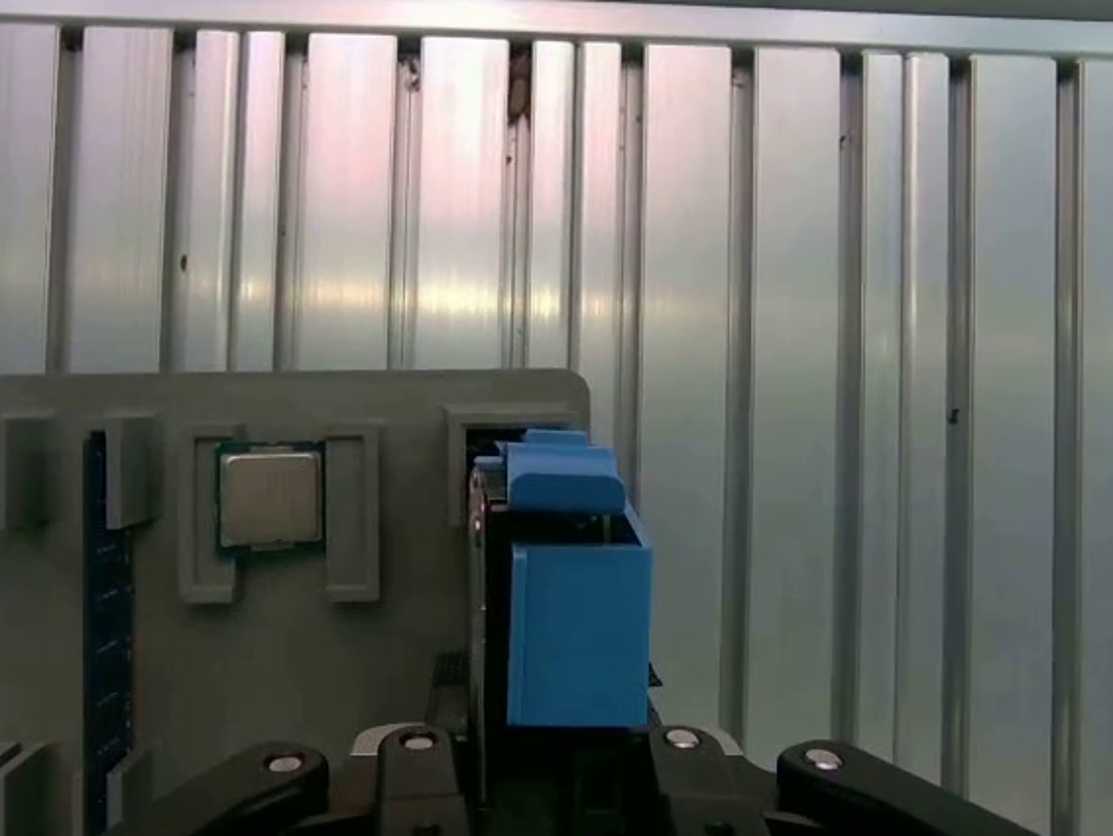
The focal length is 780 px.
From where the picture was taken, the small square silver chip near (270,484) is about 0.254 m away.
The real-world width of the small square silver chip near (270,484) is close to 0.031 m.
